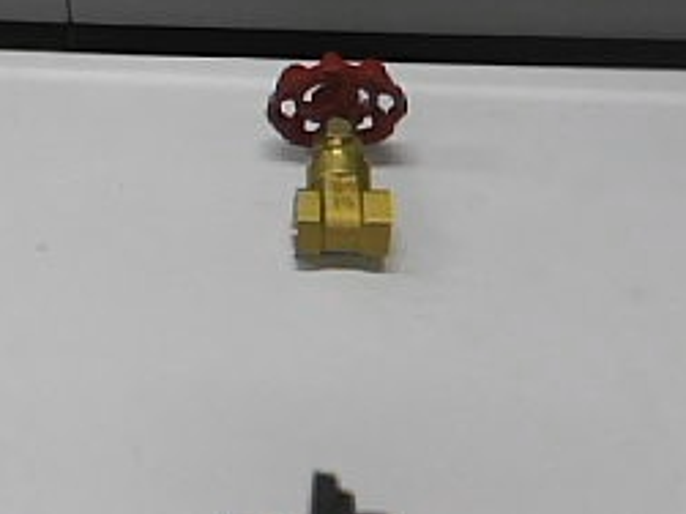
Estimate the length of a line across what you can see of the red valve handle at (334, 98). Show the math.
Real span ≈ 5.1 cm
Endpoints: (268, 102), (404, 95)
Apparent span = √((404 - 268)² + (102 - 95)²) = 136 px
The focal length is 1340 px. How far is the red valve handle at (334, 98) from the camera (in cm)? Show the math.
Depth = focal length × real span / apparent span = 1340 × 5.1 / 136 = 50.2 cm
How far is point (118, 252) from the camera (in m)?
0.479
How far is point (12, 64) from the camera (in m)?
0.550
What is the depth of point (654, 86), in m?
0.561
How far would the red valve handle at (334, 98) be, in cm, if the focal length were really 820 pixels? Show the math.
Depth = focal length × real span / apparent span = 820 × 5.1 / 136 = 30.8 cm
